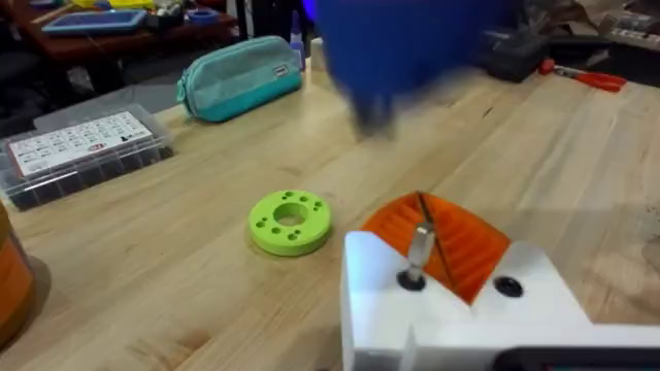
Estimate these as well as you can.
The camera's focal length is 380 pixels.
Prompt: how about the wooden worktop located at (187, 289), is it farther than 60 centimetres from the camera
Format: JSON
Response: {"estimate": false}

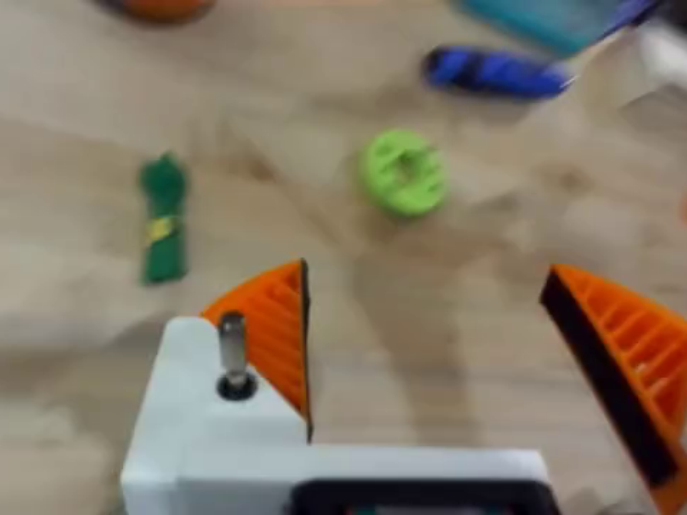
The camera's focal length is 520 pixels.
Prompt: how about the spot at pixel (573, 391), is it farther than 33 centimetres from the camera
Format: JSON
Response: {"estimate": true}

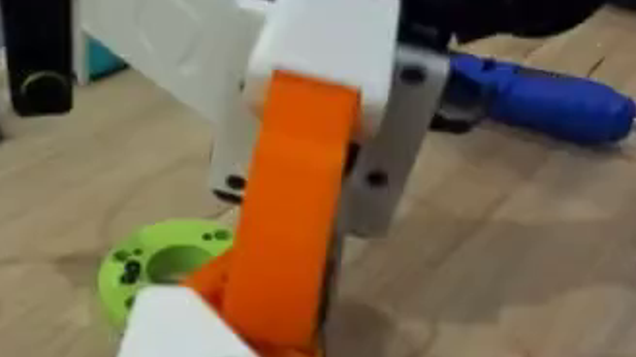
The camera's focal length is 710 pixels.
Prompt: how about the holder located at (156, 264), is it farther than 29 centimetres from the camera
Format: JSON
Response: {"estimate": true}

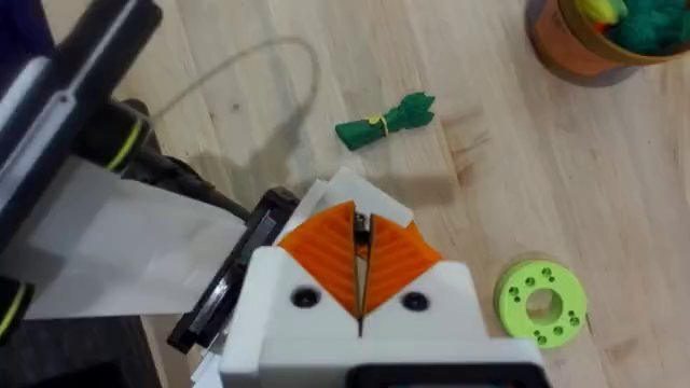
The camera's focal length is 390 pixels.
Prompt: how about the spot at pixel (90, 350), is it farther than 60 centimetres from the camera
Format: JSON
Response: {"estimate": true}

